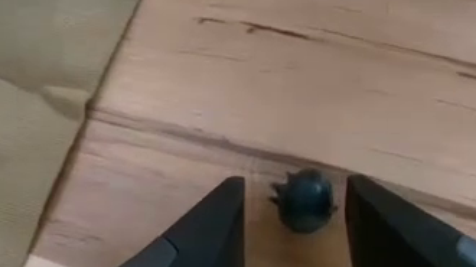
the small dark blue berry est. width (mm):
14
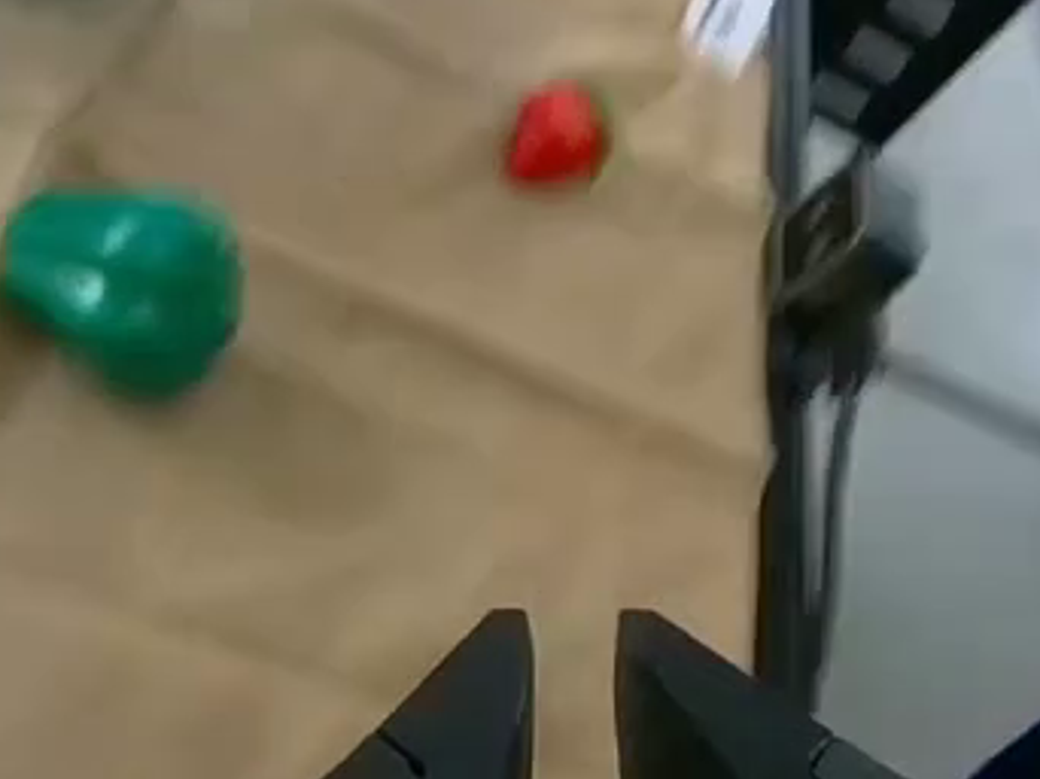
the strawberry est. width (mm):
31
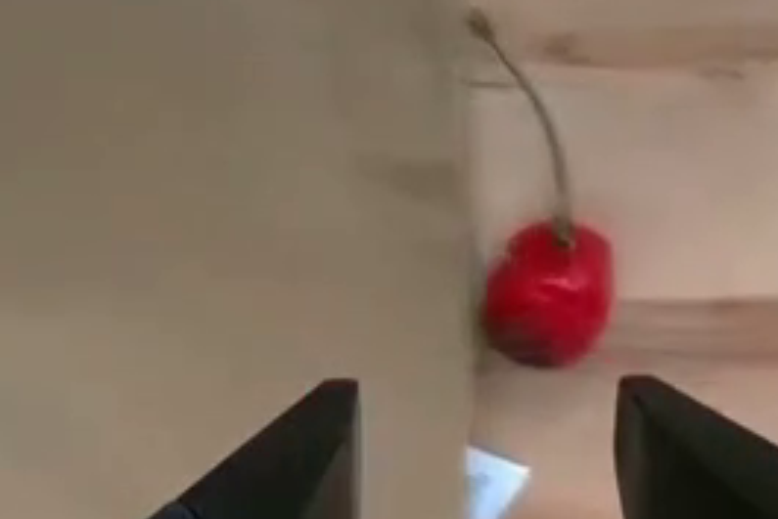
the red cherry at <553, 277> est. width (mm):
18
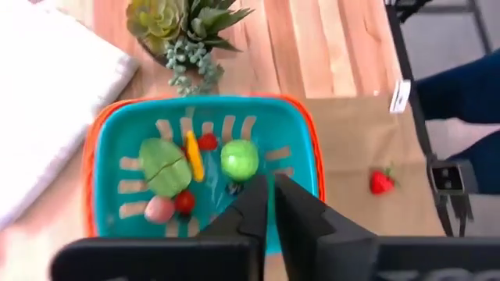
the pale pink ball est. width (mm):
32
